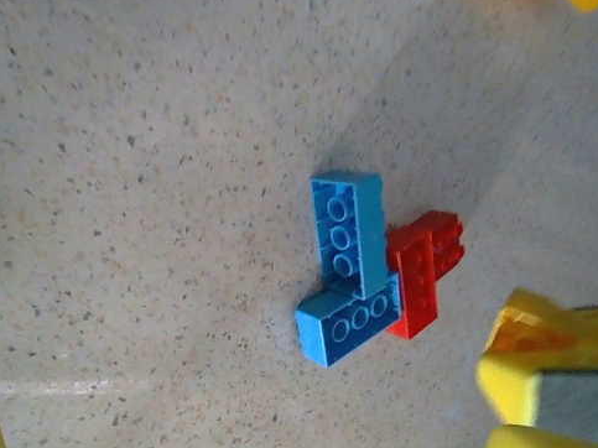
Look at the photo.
Suppose the gripper picks items starting from the bottom of the frame and working up. Which of the blue lego brick at (336, 321) or the red lego brick at (410, 243) does it pick second?
Options: the red lego brick | the blue lego brick
the red lego brick
Which side edge of the image, right or left, would the red lego brick at (410, 243) reach if pushed sideways along the longest route out?
Options: left | right
left
